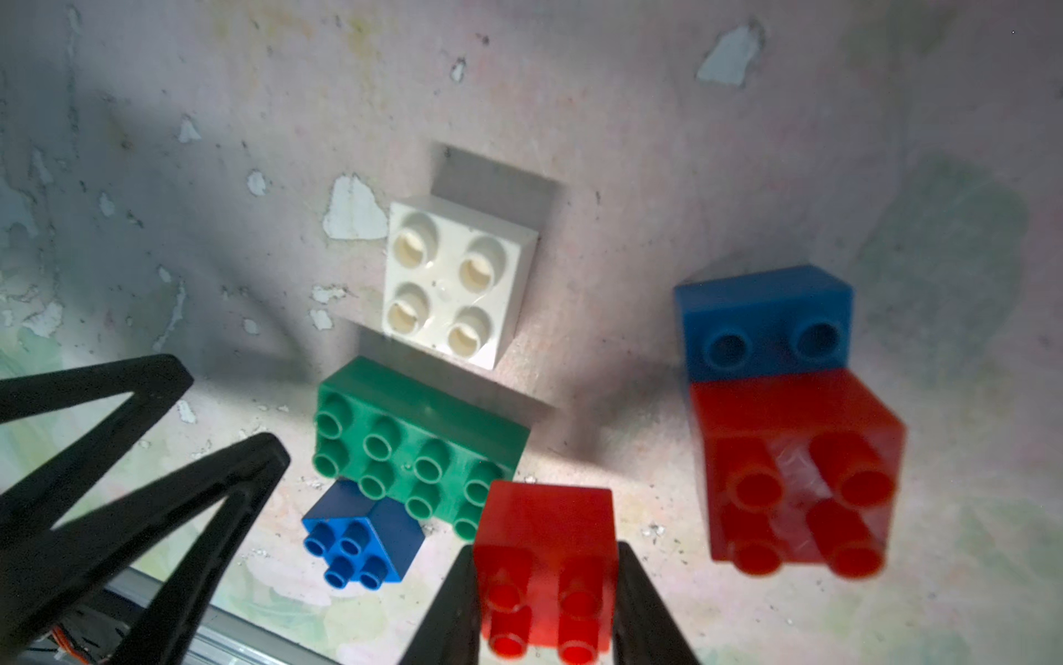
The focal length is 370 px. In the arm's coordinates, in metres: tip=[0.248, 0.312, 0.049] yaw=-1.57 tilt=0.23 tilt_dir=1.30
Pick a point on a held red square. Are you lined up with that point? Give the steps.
Held red square: at (546, 518)
Going straight down, the gripper lands at: (536, 555)
Gap right in the image ≈ 0.003 m
Gap up in the image ≈ 0.012 m
Image right, in the arm's axes = (cos(yaw), sin(yaw)) = (cos(-1.57), sin(-1.57)) = (0.001, -1.000)
Image up, in the arm's axes = (-sin(yaw), cos(yaw)) = (1.000, 0.001)
Move = gap right × image right + gap up × image up = 0.003 × (0.001, -1.000) + 0.012 × (1.000, 0.001) = (0.012, -0.003) m
Target = tip + move = (0.248, 0.312) + (0.012, -0.003) = (0.260, 0.309) m
Distance to move = √(0.012² + (-0.003)²) = 0.012 m
Lined up (within 0.02 m)? 0.012 < 0.02, so yes
